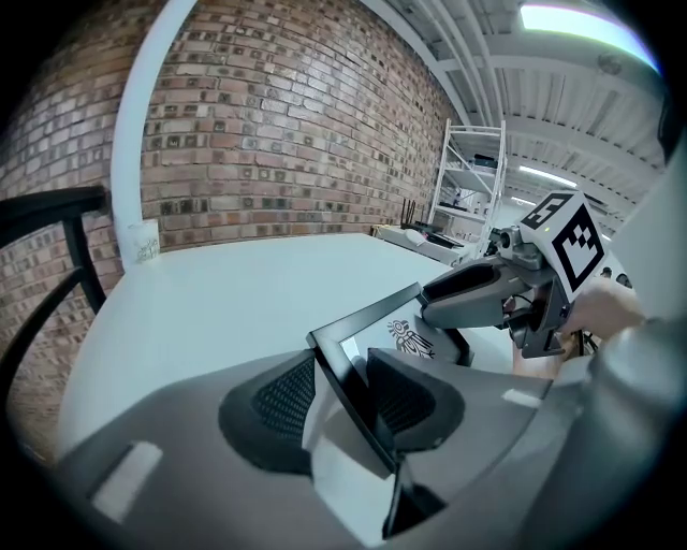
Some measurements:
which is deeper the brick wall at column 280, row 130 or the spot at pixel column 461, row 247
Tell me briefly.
The spot at pixel column 461, row 247.
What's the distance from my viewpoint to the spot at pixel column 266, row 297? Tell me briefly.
21.7 centimetres from the camera.
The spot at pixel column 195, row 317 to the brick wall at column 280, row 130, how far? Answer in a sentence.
It's about 76.2 centimetres.
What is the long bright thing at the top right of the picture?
A ceiling light
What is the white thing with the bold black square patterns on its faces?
It's a cube of printed tracking markers attached to a hand-held gripper.
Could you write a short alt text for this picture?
Two grippers hold a dark-framed item over a white table in a brick-walled room.
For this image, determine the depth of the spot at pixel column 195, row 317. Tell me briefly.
Estimated at 15.2 centimetres.
